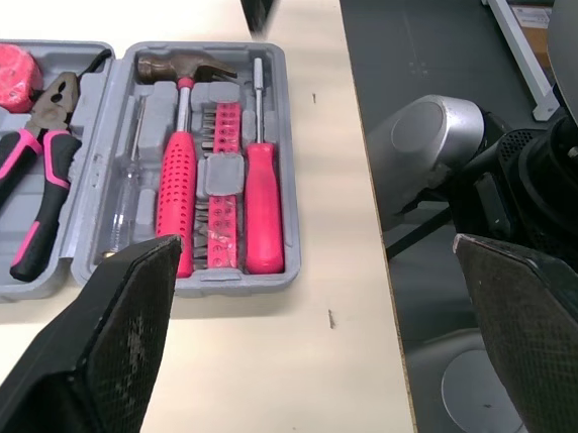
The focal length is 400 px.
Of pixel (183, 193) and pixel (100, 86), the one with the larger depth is pixel (100, 86).
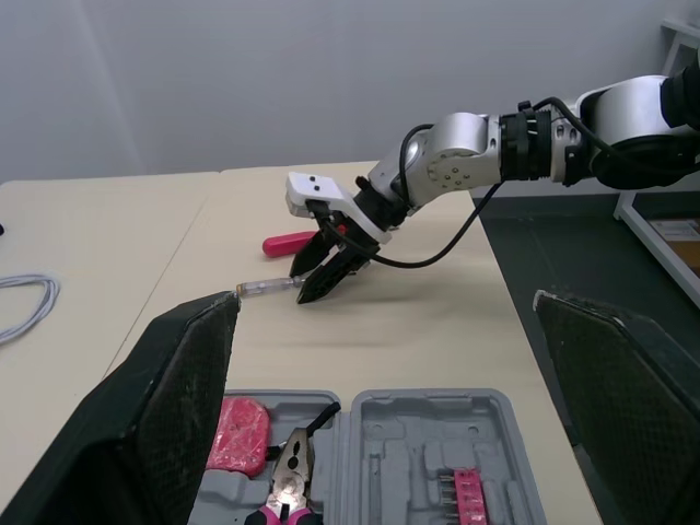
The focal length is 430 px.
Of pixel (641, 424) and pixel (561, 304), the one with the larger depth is pixel (561, 304).
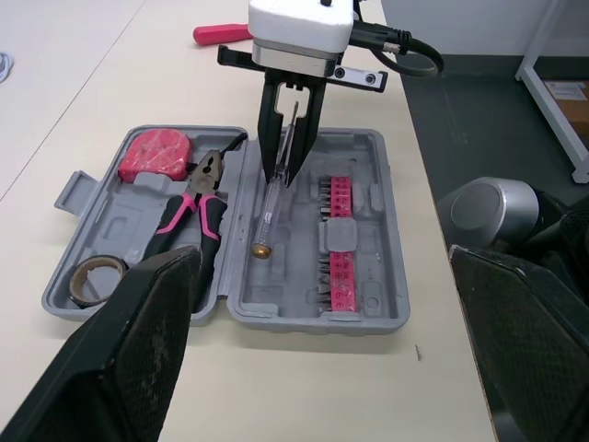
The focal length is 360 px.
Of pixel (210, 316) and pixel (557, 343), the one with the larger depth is pixel (210, 316).
